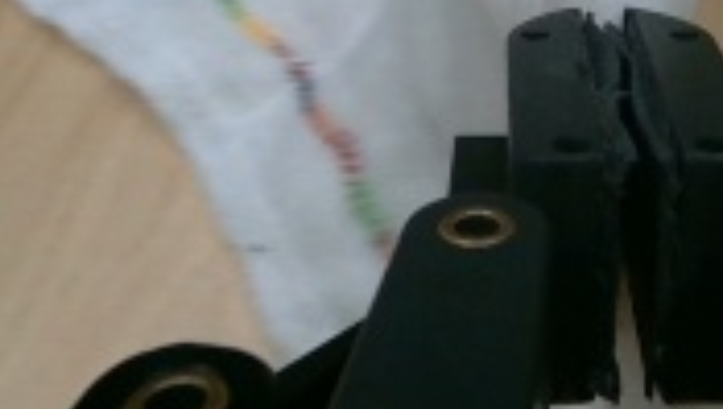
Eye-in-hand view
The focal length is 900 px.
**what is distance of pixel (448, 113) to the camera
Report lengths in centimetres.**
approximately 18.4 cm

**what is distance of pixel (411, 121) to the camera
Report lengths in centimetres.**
approximately 19.3 cm

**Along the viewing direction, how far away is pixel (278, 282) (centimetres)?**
approximately 18.7 cm

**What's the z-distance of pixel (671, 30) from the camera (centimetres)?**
approximately 9.8 cm

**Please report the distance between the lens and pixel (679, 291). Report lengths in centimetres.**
approximately 8.2 cm

